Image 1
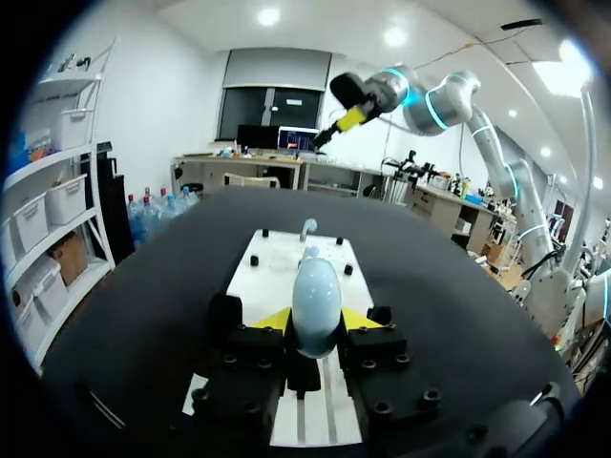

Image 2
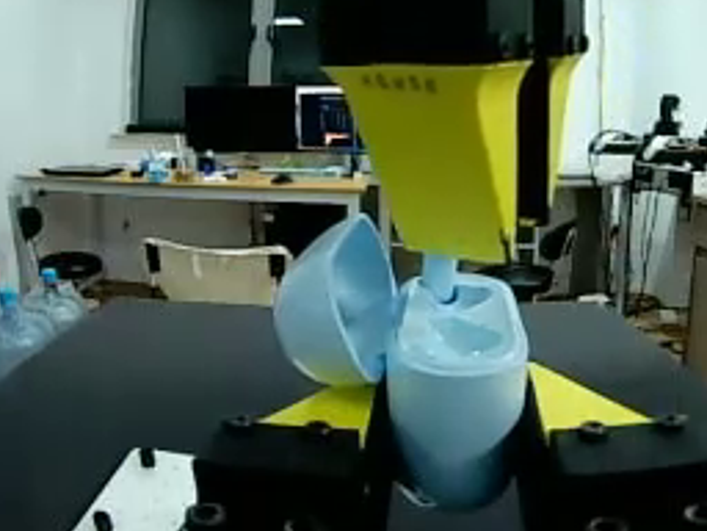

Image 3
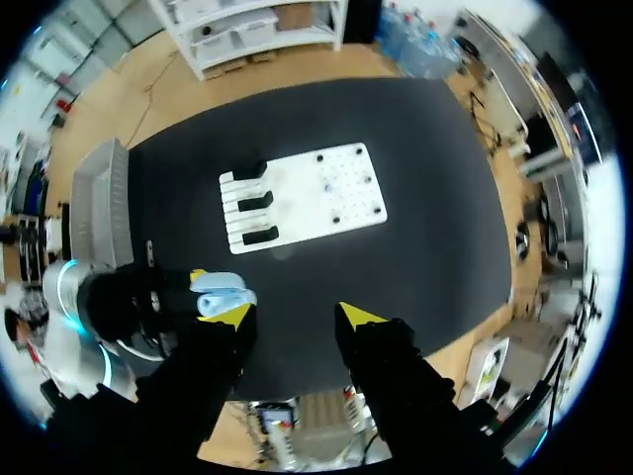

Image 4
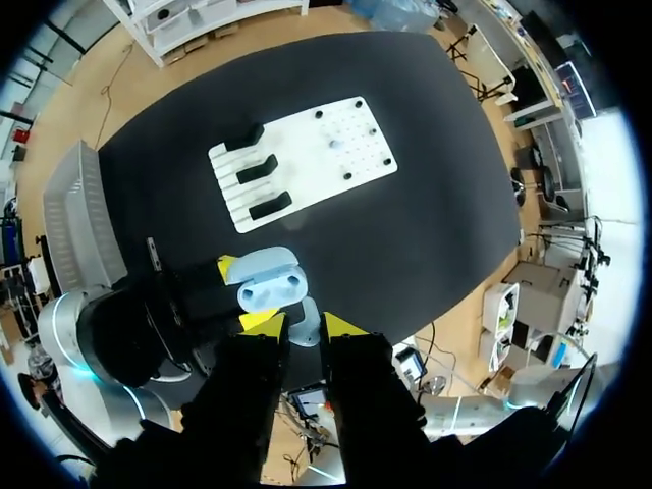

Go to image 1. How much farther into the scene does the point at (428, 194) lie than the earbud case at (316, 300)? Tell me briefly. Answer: Approximately 63.0 in.
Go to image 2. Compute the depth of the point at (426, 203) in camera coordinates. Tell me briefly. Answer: It's about 3.6 in away.
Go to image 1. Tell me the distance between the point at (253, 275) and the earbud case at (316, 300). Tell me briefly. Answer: Looks like 5.7 in.
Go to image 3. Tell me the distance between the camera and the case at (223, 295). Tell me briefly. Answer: Estimated at 6.4 in.
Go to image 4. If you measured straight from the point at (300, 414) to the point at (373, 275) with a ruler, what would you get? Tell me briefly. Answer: Estimated: 35.3 in.
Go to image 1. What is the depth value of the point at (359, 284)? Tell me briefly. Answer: About 9.4 in from the camera.
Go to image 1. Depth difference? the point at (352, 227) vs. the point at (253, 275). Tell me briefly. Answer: Something like 8.1 in.
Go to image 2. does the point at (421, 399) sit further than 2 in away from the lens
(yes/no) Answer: yes
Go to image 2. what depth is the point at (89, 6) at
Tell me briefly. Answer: 113.7 in or so.
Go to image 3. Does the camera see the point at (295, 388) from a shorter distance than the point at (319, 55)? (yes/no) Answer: yes
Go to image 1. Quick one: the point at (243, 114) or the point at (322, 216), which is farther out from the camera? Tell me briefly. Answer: the point at (243, 114)
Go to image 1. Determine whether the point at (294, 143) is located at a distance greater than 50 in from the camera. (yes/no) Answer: yes
